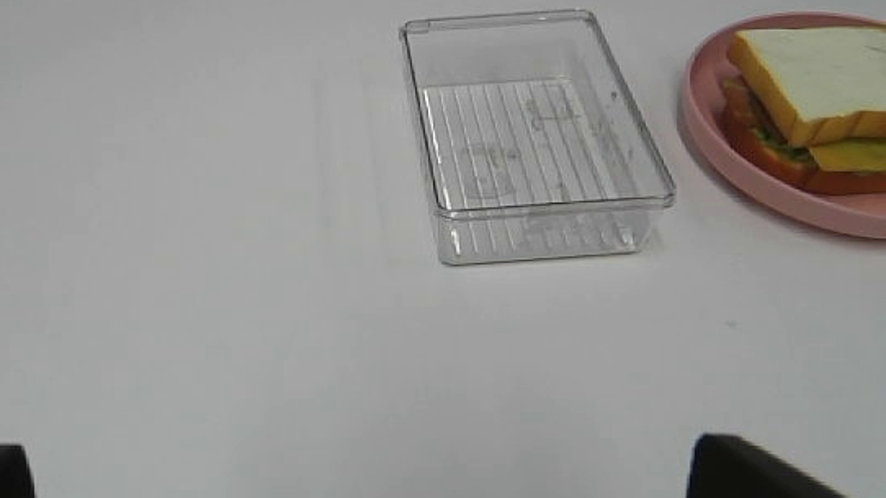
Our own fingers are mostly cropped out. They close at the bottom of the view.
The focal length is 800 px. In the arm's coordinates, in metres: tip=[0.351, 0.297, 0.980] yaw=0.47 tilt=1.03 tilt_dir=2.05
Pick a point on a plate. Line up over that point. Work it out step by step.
Plate: pixel (855, 214)
Where the gripper would land: below the image
Error right in the image: about 0.282 m
Error up in the image: about 0.266 m
Image right, in the arm's axes = (cos(yaw), sin(yaw)) = (cos(0.47), sin(0.47)) = (0.892, 0.453)
Image up, in the arm's axes = (-sin(yaw), cos(yaw)) = (-0.453, 0.892)
Move = error right * image right + error up * image up = 0.282 * (0.892, 0.453) + 0.266 * (-0.453, 0.892) = (0.131, 0.365) m
New position = tip + move = (0.351, 0.297) + (0.131, 0.365) = (0.482, 0.662) m
Length of the move = sqrt(0.131^2 + 0.365^2) = 0.388 m
Lined up already (within 0.02 m)? 0.388 >= 0.02, so no
